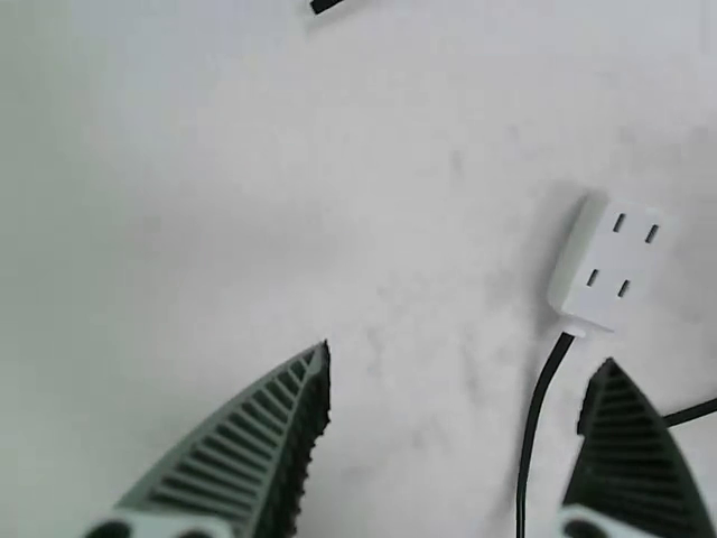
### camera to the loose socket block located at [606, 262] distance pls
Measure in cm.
18.1cm from the camera.

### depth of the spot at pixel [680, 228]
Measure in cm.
About 18.4cm from the camera.

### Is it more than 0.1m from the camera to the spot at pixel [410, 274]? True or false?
True.

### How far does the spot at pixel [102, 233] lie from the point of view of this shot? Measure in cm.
It's about 20.2cm away.

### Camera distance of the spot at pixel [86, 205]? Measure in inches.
Somewhere near 7.8in.

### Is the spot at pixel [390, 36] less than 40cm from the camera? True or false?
True.

